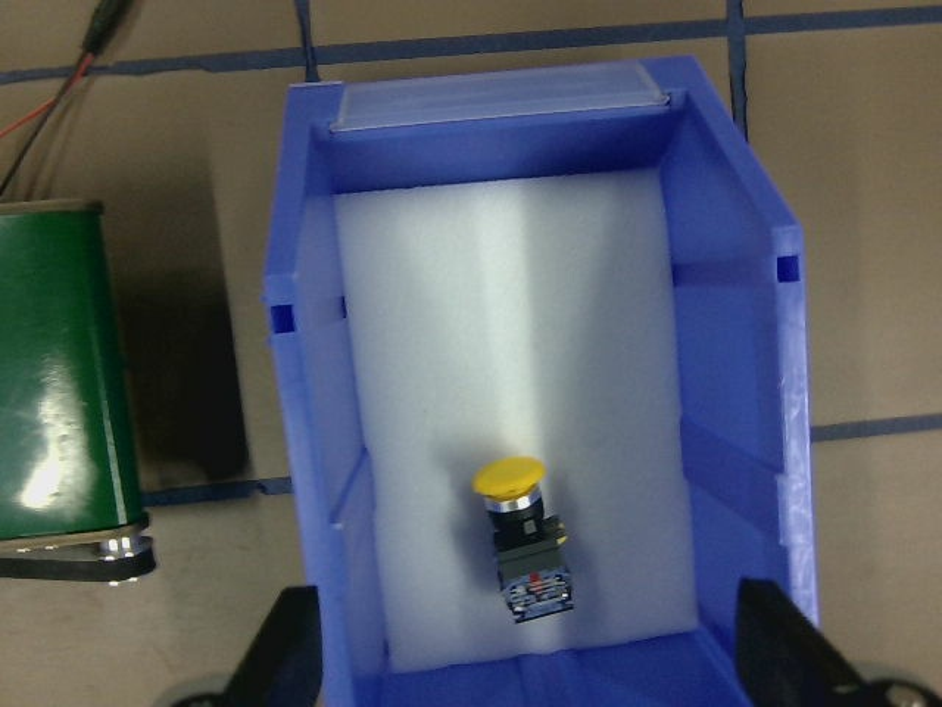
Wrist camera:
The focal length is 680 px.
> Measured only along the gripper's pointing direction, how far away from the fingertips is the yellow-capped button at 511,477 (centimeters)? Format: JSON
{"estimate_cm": 18.9}
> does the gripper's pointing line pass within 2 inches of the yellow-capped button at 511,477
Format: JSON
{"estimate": true}
